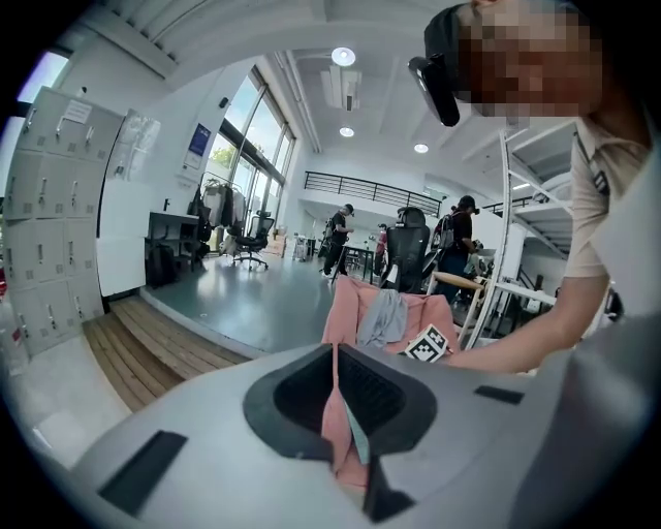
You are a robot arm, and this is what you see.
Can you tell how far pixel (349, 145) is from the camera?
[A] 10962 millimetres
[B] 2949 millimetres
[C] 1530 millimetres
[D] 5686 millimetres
[D] 5686 millimetres
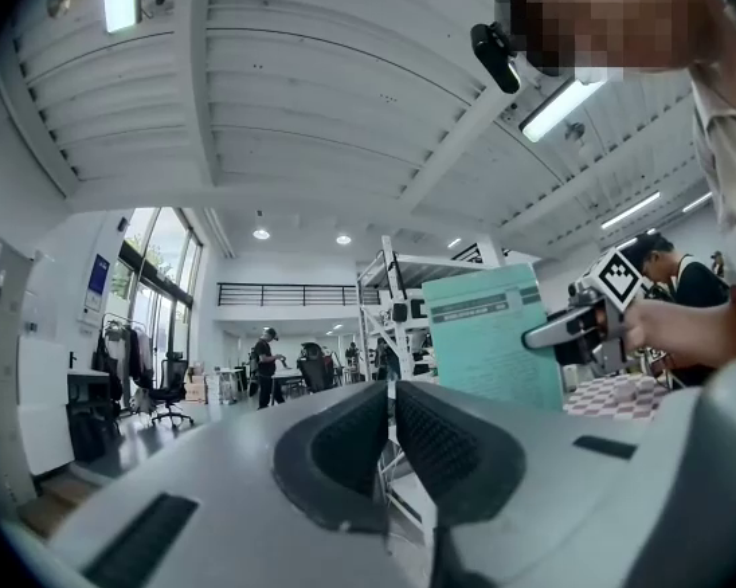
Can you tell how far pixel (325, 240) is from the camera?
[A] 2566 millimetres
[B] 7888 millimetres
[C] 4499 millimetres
[B] 7888 millimetres
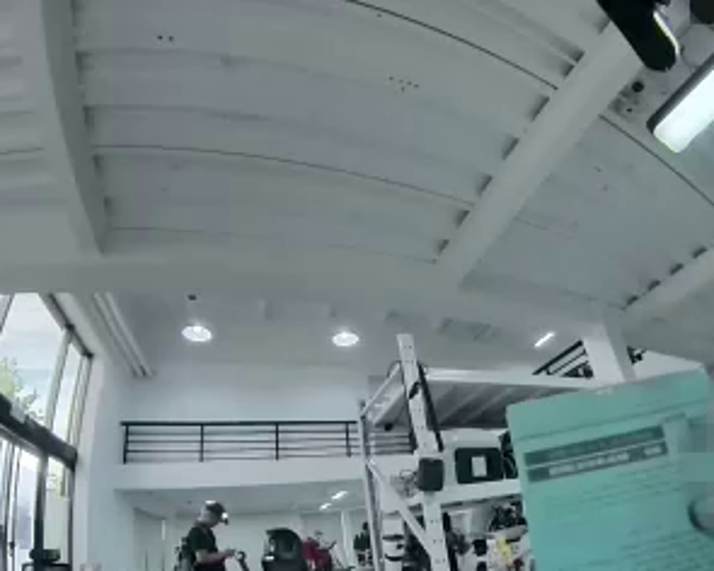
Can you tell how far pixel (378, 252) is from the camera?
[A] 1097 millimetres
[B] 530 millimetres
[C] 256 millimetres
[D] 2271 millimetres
[D] 2271 millimetres
